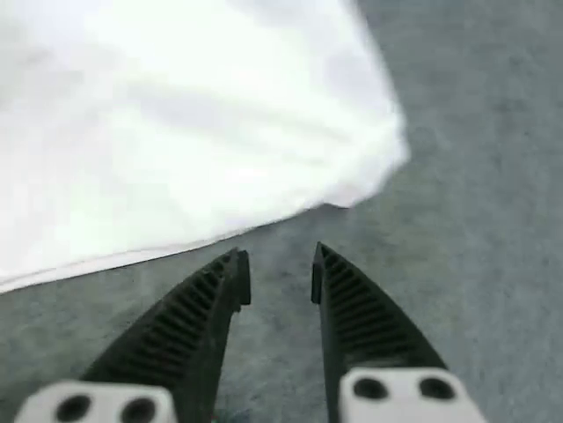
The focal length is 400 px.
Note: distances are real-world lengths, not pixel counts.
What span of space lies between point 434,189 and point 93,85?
0.663 ft

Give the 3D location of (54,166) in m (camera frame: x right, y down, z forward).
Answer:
(-0.101, -0.018, 0.181)

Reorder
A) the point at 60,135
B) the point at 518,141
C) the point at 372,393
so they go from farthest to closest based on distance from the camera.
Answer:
1. the point at 518,141
2. the point at 60,135
3. the point at 372,393

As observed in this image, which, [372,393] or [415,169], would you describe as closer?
[372,393]

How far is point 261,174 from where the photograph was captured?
21.1 cm

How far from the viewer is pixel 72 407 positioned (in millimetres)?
73

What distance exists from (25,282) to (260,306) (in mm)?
121

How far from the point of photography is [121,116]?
185 mm

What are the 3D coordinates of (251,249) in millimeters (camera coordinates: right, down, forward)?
(-14, 24, 224)

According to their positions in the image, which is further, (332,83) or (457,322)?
(457,322)

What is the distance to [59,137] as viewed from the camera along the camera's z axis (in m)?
0.179

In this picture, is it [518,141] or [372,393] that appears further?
[518,141]

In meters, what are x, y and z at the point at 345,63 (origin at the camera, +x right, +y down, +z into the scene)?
(0.036, -0.076, 0.212)

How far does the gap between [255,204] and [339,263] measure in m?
0.098

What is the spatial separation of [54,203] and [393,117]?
18.2 centimetres

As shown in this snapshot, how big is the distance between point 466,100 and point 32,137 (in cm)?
23.7

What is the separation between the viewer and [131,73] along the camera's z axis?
0.595 ft

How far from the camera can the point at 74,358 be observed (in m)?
0.207

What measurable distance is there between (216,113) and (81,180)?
7.0cm

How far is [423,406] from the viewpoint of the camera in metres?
0.072

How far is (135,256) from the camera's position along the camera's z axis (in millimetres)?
204

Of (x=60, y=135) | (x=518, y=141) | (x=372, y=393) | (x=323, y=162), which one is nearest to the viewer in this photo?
(x=372, y=393)

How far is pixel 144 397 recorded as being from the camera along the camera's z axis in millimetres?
73
